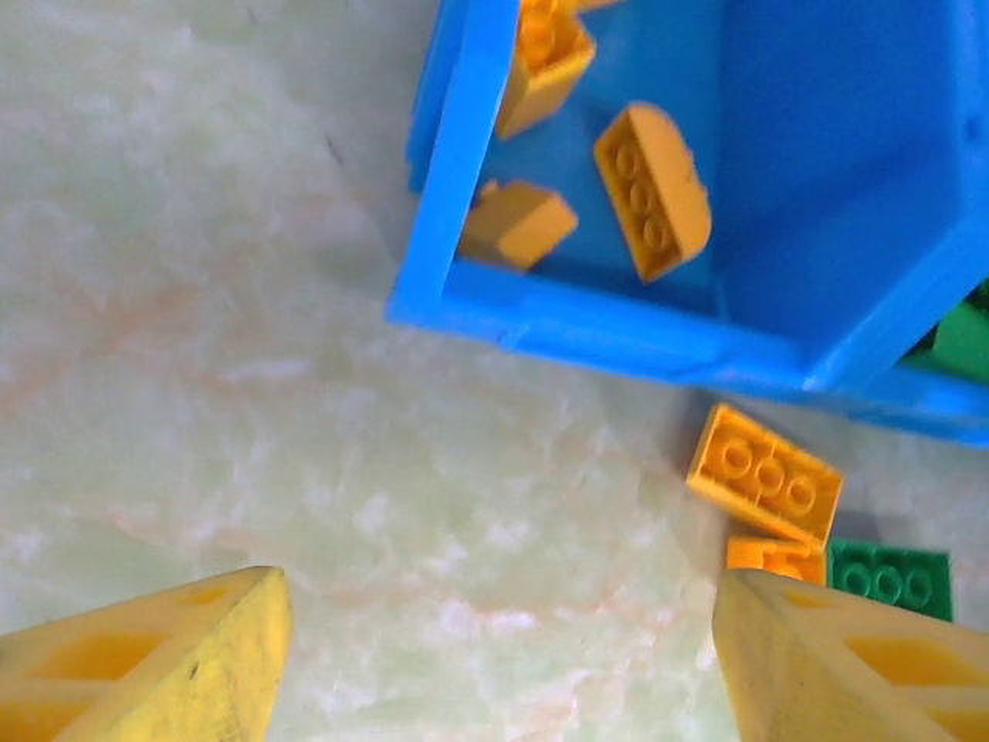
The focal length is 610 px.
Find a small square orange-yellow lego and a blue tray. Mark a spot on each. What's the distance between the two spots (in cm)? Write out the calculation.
Small square orange-yellow lego: pixel (747, 470), depth: about 23.4 cm
Blue tray: pixel (832, 122), depth: about 21.7 cm
Difference across the image: about 13.0 cm
Depth difference = 23.4 - 21.7 = 1.7 cm
Distance = sqrt(difference across the image^2 + depth difference^2) = sqrt(13.0^2 + 1.7^2) = 13.1 cm
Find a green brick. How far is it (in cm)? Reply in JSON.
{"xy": [904, 578], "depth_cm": 24.6}
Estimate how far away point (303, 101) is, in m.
0.23
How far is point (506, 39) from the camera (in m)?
0.13
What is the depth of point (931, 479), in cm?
28.9
